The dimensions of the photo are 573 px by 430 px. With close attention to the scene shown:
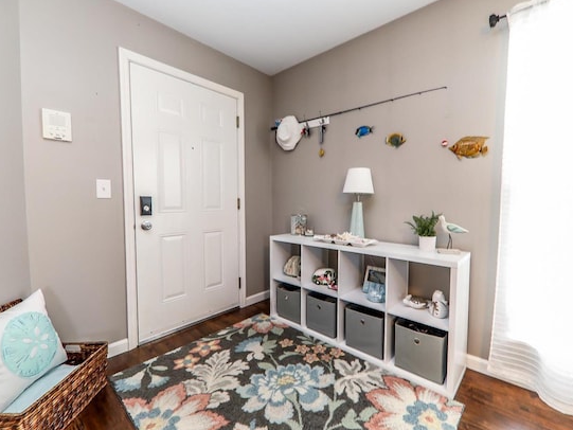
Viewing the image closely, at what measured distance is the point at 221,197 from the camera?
8.10ft

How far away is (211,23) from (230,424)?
8.23 feet

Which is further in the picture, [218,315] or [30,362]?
[218,315]

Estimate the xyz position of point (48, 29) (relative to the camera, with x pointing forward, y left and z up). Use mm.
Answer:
(1582, 1351, 1056)

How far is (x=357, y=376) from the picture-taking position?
5.22 ft

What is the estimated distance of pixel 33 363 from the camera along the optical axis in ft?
4.16

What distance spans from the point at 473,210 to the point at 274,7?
1843mm

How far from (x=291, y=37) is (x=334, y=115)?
69 centimetres

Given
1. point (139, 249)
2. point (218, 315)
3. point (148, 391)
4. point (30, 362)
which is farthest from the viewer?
point (218, 315)

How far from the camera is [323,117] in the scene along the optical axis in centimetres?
240

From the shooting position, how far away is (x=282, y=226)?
2.82 metres

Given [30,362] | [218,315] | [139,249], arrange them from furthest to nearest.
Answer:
1. [218,315]
2. [139,249]
3. [30,362]

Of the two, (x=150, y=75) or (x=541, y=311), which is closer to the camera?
(x=541, y=311)

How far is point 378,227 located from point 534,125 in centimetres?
106

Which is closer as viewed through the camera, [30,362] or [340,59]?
[30,362]

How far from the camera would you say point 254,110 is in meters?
2.70

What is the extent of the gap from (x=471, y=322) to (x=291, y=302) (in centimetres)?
124

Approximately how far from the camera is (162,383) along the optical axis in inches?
61.4

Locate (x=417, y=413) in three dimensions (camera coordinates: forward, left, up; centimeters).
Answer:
(131, -64, -96)

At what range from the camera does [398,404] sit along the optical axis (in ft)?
4.50

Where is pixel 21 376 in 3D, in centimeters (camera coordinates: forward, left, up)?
(122, 116, -71)

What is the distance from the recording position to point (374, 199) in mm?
2098

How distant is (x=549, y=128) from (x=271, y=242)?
6.19 ft
